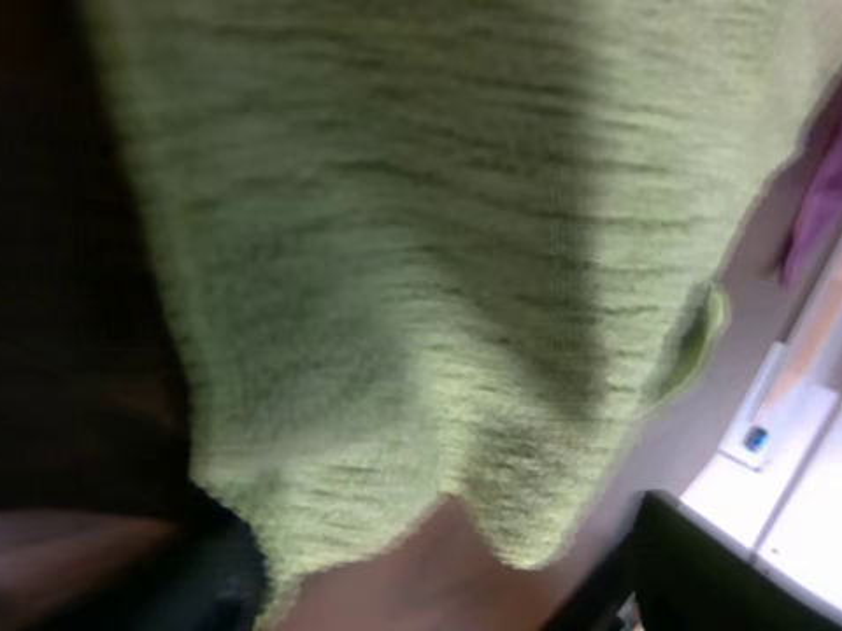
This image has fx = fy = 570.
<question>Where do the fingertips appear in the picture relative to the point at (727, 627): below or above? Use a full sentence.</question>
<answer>In the picture, the fingertips are above the point at (727, 627).</answer>
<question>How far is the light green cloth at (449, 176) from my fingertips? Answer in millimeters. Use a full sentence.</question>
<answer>The gap between the jaw tips and the light green cloth at (449, 176) is about 56 millimeters.</answer>
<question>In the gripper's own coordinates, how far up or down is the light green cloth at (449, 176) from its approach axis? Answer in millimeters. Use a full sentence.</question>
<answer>The gripper's vertical error to the light green cloth at (449, 176), expressed in its own frame, is 54 millimeters up.</answer>
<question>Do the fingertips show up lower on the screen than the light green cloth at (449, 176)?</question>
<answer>Yes.</answer>
